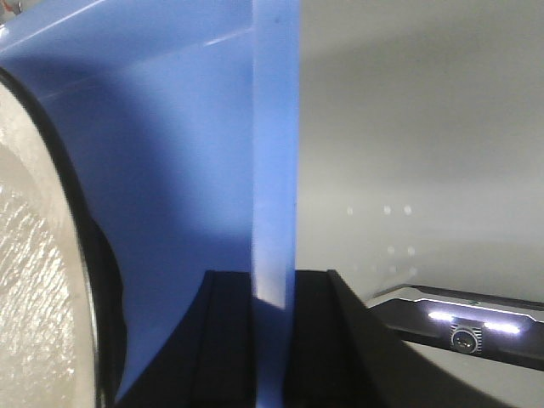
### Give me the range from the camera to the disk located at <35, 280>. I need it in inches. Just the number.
7

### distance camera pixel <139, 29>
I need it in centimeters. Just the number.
19

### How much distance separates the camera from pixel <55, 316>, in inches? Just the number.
6

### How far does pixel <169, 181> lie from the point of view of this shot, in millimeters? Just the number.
192

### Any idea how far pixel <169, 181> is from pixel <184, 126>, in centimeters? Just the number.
3

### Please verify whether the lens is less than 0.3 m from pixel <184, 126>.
yep

